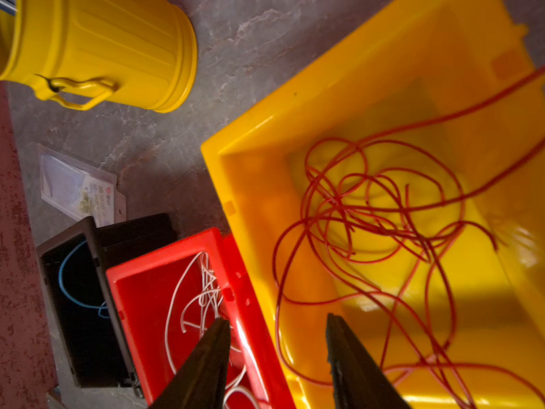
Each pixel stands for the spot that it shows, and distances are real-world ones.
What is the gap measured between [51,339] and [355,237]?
0.632m

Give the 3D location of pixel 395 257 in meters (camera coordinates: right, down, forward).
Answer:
(0.084, 0.033, 0.155)

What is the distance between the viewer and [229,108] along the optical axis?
20.1 cm

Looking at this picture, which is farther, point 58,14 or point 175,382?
point 58,14

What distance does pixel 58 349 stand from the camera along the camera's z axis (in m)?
0.462

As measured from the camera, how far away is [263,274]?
0.115 meters

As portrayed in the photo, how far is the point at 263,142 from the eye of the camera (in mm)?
123

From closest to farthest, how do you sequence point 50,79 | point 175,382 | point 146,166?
1. point 175,382
2. point 50,79
3. point 146,166

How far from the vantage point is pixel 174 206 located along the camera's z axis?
0.250 m

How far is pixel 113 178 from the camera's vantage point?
29.1 centimetres

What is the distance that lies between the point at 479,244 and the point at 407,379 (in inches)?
3.28

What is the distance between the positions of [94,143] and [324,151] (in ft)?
1.013

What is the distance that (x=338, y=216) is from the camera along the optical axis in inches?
6.58

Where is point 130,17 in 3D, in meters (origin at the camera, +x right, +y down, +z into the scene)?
(-0.097, -0.120, 0.156)

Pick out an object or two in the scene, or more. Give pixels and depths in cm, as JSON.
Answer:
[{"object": "yellow plastic bin", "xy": [341, 89], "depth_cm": 9.7}]

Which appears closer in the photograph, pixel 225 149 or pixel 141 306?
pixel 225 149

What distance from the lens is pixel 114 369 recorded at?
263mm

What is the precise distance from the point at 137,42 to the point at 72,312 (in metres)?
0.257
